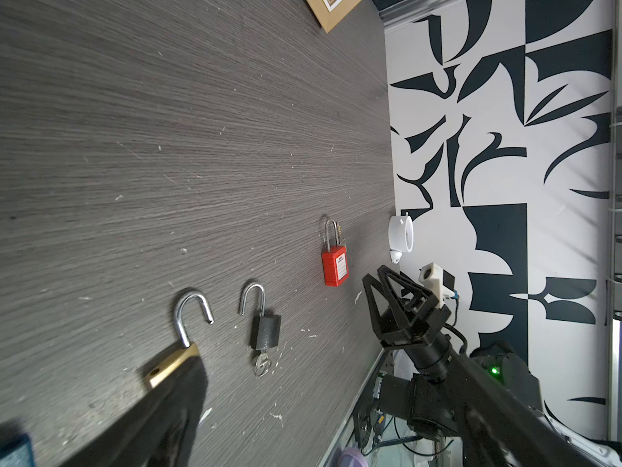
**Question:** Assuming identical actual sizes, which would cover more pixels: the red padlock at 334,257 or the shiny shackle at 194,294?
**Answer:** the shiny shackle

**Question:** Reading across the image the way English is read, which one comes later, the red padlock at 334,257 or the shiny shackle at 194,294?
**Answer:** the red padlock

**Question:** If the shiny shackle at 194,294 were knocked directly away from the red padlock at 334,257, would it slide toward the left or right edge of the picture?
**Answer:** left

